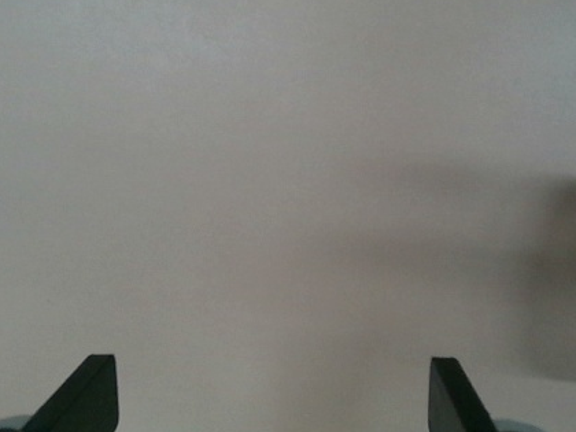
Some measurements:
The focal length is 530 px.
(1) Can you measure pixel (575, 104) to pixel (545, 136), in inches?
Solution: approximately 1.9 in
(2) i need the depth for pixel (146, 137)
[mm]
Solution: approximately 622 mm
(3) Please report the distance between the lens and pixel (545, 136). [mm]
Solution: approximately 595 mm
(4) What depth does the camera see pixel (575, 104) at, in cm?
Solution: approximately 58.5 cm
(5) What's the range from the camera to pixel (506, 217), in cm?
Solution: approximately 62.0 cm
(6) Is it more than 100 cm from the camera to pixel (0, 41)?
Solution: no
